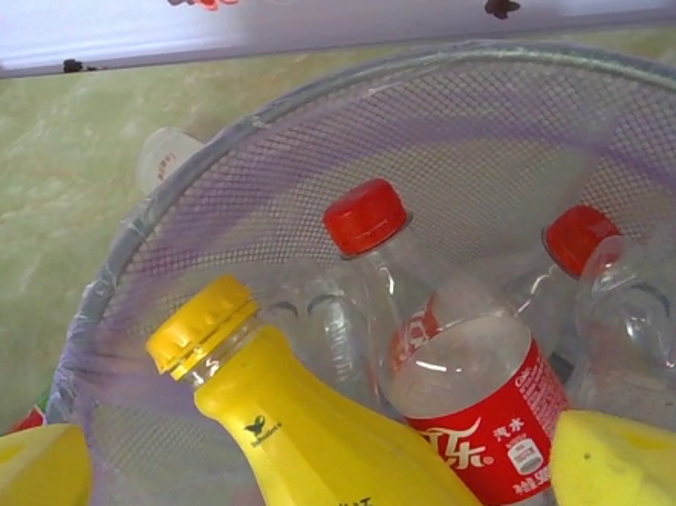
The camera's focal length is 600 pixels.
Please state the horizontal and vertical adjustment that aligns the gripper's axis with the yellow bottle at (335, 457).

right 0.7 centimeters; down 8.3 centimeters

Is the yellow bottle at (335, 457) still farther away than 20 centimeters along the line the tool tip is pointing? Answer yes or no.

no

